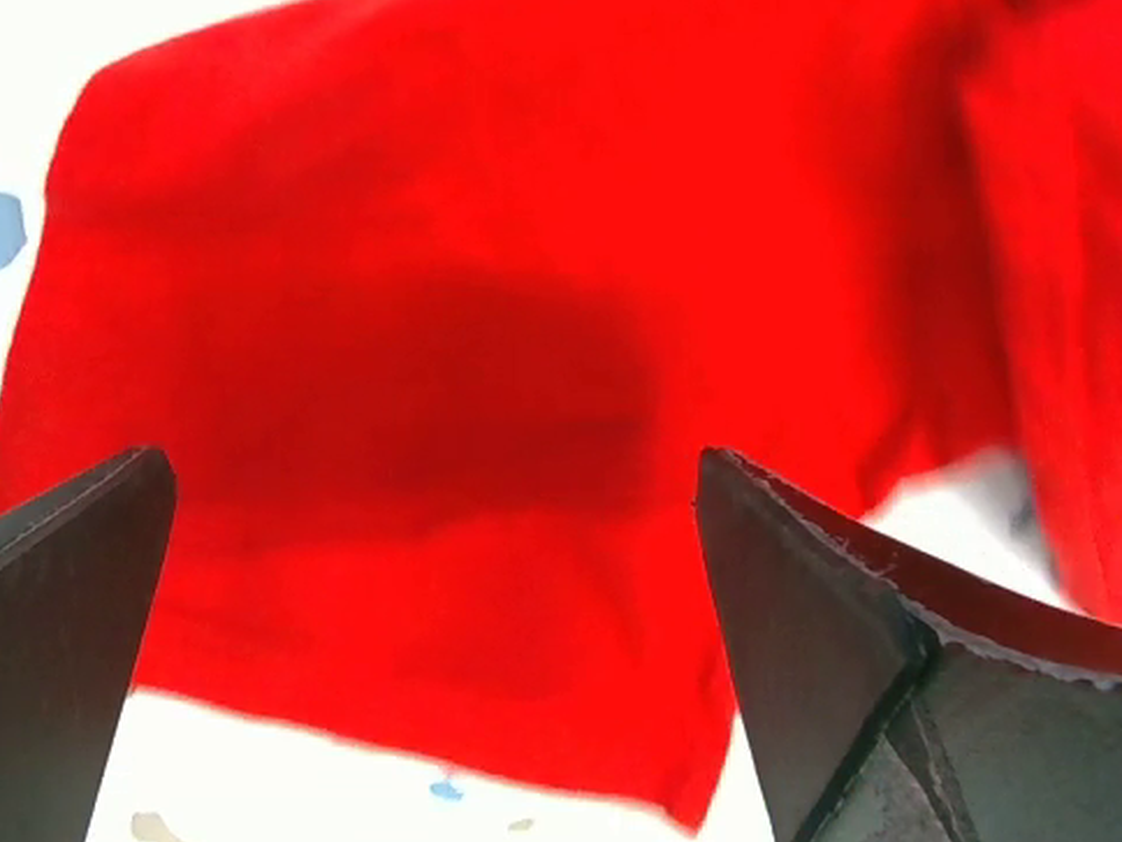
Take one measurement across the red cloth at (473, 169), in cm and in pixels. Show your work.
Actual size ≈ 17.0 cm
Edge pixels: (99, 74), (997, 303)
Size in the image = √((997 - 99)² + (303 - 74)²) = 927 px
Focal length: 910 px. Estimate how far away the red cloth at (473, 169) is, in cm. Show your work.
Depth = focal length · actual size / size in the image = 910 · 17.0 / 927 = 16.7 cm
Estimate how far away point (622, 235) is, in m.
0.16
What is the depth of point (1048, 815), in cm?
6.1
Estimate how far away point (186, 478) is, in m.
0.17
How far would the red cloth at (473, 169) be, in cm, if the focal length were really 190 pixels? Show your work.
Depth = focal length · actual size / size in the image = 190 · 17.0 / 927 = 3.5 cm
